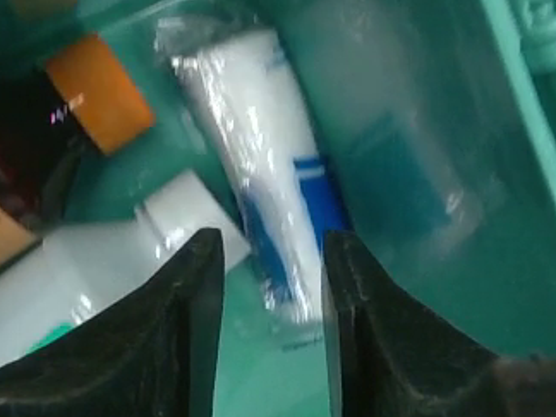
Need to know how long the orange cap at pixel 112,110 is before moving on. approx. 2.7 cm
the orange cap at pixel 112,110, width approx. 1.6 cm
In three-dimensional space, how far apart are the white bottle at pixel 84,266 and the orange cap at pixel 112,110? approx. 3.9 cm
